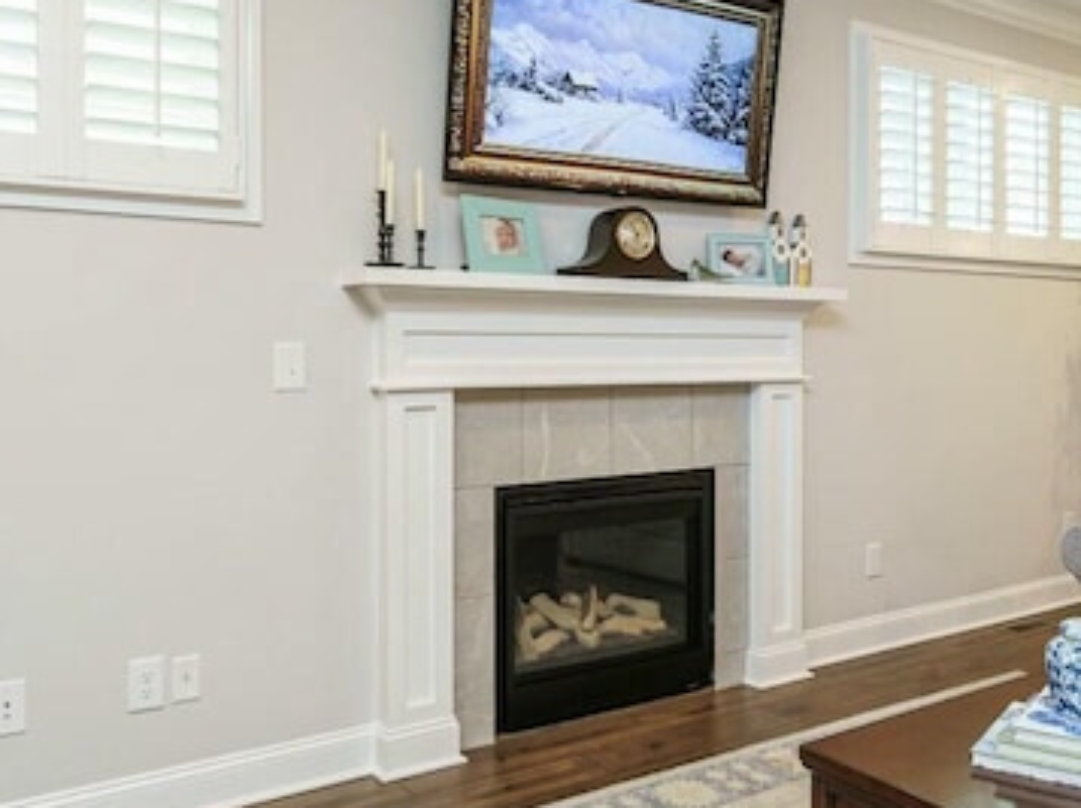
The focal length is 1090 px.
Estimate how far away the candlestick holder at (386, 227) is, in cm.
302.1
